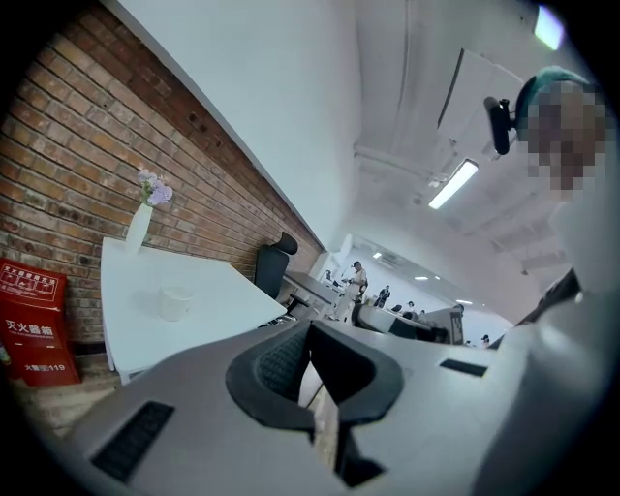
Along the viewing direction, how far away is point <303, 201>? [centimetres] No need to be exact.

141 centimetres

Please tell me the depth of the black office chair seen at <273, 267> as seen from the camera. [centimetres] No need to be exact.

143 centimetres

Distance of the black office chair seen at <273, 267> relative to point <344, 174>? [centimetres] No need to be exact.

169 centimetres

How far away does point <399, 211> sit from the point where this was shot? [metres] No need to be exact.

3.23 metres

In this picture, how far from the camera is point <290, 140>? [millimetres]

855 millimetres

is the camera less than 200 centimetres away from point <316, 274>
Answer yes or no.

no

